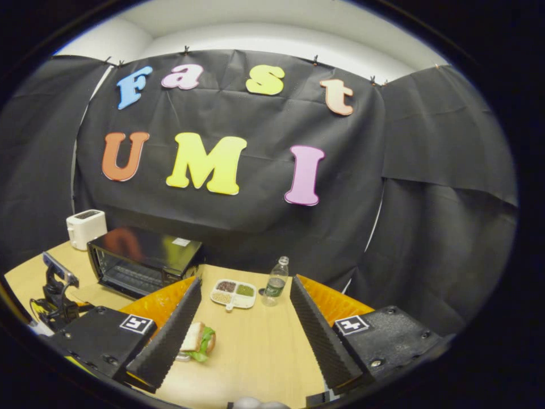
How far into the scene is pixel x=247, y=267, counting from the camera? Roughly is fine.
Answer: about 805 mm
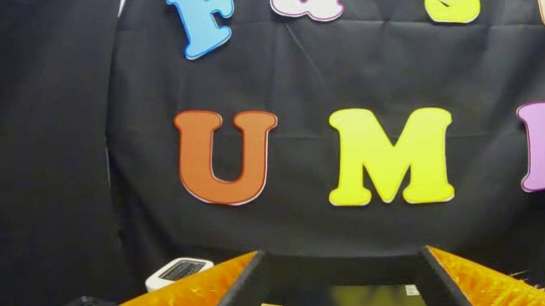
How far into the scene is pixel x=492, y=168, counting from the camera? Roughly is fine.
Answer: about 669 mm
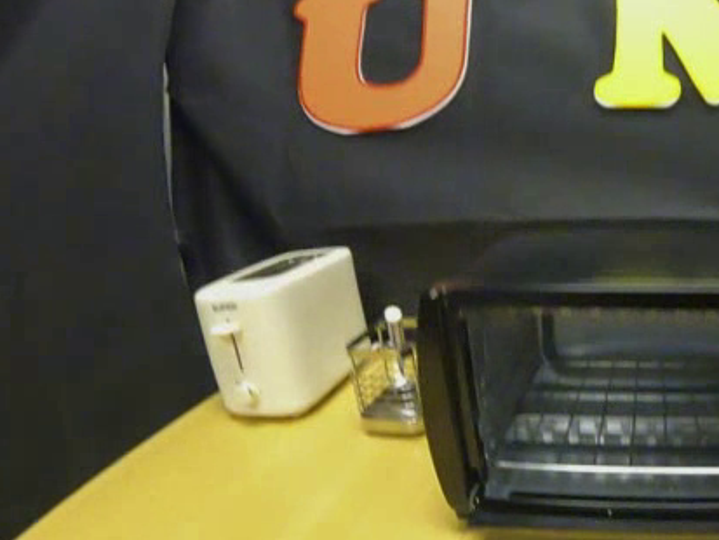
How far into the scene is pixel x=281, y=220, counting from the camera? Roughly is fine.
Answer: about 819 mm
